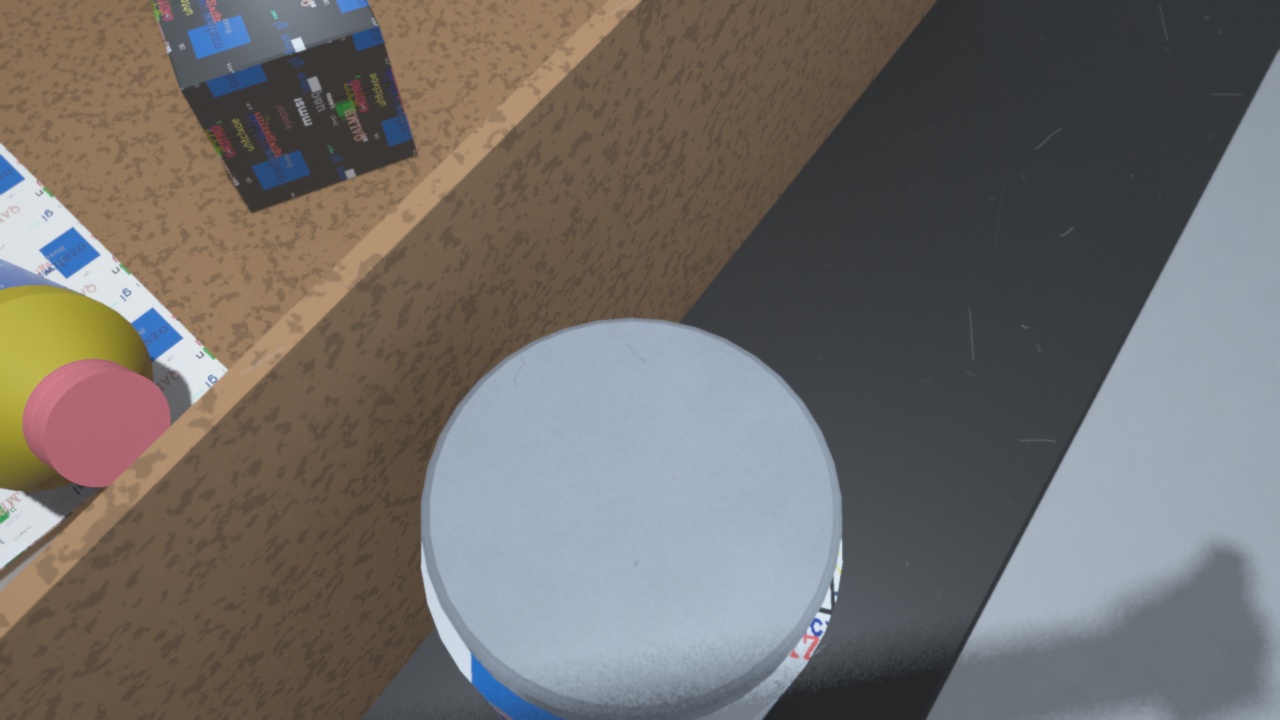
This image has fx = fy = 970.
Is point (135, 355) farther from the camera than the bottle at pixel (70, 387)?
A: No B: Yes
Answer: B
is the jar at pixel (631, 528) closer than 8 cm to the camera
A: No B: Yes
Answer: A
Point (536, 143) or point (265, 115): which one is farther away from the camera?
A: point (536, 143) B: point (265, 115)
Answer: B
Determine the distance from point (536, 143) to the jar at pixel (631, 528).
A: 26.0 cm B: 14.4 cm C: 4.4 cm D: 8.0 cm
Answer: D
